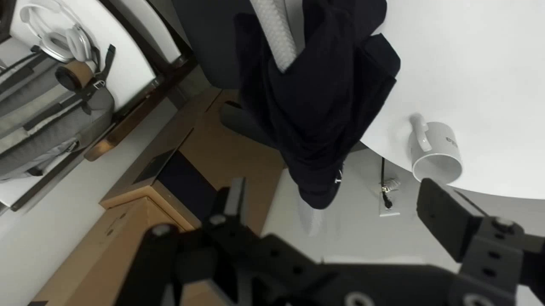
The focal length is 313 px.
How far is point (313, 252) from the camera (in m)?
1.164
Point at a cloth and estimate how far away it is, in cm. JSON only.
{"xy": [319, 97], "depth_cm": 26.8}
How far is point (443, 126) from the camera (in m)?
0.601
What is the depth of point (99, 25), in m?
0.881
